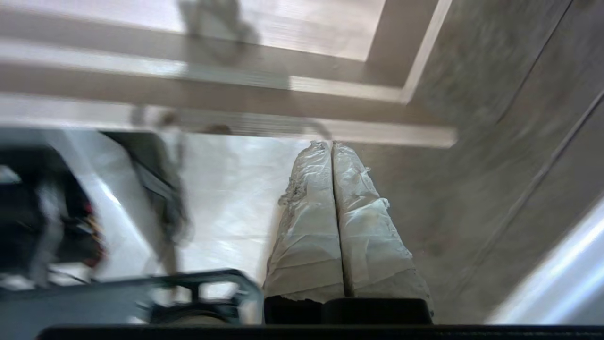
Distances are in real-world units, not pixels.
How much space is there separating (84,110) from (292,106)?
0.614 ft

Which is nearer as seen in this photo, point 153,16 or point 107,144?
point 153,16

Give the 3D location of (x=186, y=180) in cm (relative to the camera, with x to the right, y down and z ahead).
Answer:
(-31.4, 2.4, 81.9)

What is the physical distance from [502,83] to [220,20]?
384mm

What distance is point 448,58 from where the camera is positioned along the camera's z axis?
19.33 inches

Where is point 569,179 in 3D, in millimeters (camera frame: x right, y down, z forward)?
(290, 9, 328)

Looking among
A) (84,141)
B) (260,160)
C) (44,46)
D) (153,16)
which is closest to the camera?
(44,46)

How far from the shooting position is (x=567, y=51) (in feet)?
1.085

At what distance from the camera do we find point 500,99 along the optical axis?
405 millimetres

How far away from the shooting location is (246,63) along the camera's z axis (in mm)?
361

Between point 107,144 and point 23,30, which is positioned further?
point 107,144

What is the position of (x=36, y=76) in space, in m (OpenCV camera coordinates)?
(-0.233, -0.082, 0.264)

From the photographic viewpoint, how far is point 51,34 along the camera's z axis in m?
0.307

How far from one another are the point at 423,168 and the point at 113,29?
510 millimetres

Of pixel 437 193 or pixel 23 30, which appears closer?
pixel 23 30

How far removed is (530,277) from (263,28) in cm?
47.3

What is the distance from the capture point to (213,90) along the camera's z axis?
316 mm

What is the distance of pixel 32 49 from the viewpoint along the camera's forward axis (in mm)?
276

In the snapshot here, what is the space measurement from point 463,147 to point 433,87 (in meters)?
0.123

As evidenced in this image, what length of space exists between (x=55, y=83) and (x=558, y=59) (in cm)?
51.0

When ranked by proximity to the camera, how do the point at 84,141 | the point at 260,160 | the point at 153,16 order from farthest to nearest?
the point at 260,160 > the point at 84,141 > the point at 153,16

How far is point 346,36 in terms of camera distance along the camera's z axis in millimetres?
454

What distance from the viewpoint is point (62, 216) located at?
50.8 centimetres
